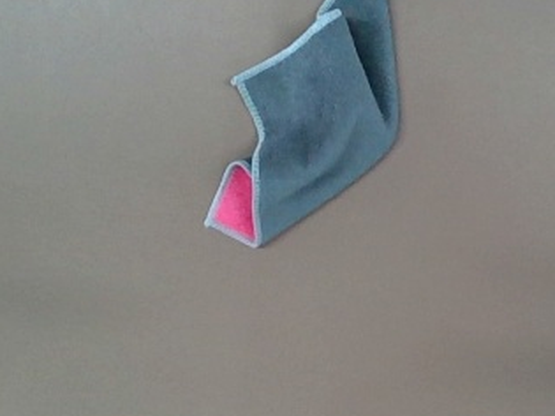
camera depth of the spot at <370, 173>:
57.8 centimeters
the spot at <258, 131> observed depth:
58.1 centimeters
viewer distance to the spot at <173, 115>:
59.4 centimeters
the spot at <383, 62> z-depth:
55.5 centimeters
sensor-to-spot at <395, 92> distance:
55.9 centimeters
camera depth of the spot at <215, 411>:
63.8 centimeters
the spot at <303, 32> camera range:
56.6 centimeters
